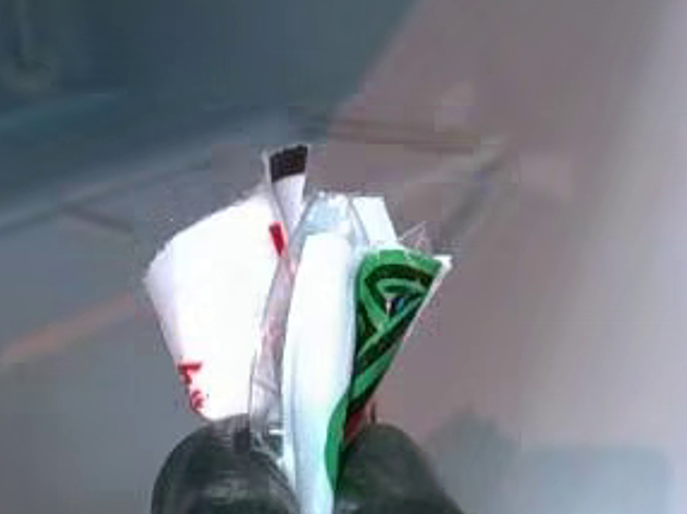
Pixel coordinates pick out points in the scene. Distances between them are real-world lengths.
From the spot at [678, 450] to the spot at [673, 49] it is 0.14 metres.
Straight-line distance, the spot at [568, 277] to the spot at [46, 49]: 0.26 metres.
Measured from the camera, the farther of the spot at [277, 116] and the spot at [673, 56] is the spot at [277, 116].
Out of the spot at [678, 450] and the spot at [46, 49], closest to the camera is the spot at [678, 450].
